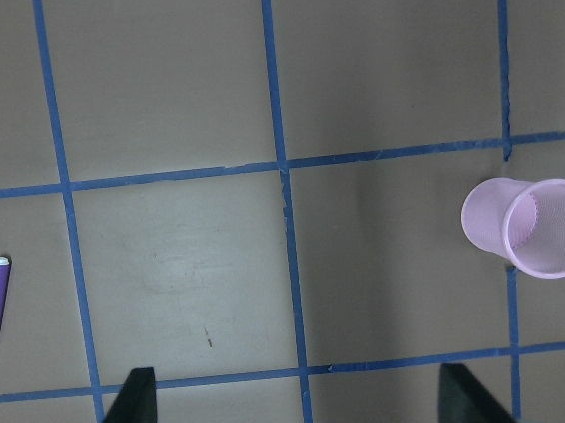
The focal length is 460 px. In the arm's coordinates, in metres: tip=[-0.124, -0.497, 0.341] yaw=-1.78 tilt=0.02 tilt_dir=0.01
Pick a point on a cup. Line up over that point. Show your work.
Cup: pixel (518, 220)
Spot straight below the gripper: (274, 233)
Error right in the picture ≈ 0.266 m
Error up in the picture ≈ 0.008 m
Picture right, in the arm's axes = (cos(yaw), sin(yaw)) = (cos(-1.78), sin(-1.78)) = (-0.208, -0.978)
Picture up, in the arm's axes = (-sin(yaw), cos(yaw)) = (0.978, -0.208)
Move = error right × picture right + error up × picture up = 0.266 × (-0.208, -0.978) + 0.008 × (0.978, -0.208) = (-0.048, -0.262) m
Target = tip + move = (-0.124, -0.497) + (-0.048, -0.262) = (-0.172, -0.759) m
Length of the move = √((-0.048)² + (-0.262)²) = 0.266 m
Lined up before the move (within 0.02 m)? 0.266 ≥ 0.02, so no
